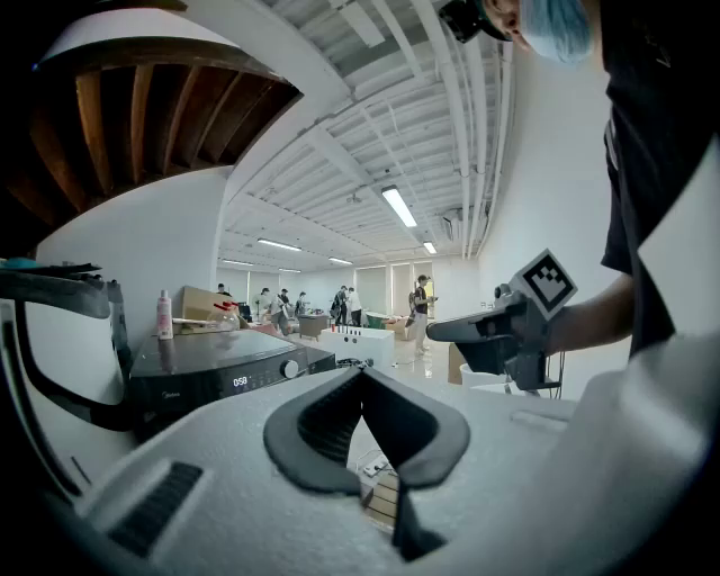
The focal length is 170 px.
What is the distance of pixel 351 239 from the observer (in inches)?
173.35

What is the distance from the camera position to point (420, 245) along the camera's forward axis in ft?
14.420

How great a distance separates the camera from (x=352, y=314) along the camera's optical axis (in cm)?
533.0

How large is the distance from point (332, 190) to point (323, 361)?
231.5cm

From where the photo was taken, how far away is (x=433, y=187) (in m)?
2.213

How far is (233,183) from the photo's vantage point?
5.180 feet

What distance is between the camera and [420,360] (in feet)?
10.870

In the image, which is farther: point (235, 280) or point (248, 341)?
point (235, 280)

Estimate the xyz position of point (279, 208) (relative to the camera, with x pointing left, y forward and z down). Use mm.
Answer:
(1475, 2744, -1373)

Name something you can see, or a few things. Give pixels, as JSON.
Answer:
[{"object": "machine", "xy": [207, 366]}]

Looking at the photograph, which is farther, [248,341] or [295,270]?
[295,270]

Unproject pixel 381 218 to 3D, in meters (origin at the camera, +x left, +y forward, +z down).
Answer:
(-0.408, 3.279, -1.330)

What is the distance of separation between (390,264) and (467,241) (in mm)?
2351

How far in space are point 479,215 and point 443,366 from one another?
2869mm

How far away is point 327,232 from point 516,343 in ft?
13.296

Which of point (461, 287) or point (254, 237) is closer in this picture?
point (254, 237)

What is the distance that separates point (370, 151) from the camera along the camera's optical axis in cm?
161.4

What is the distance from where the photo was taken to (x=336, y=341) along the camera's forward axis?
357.0 cm
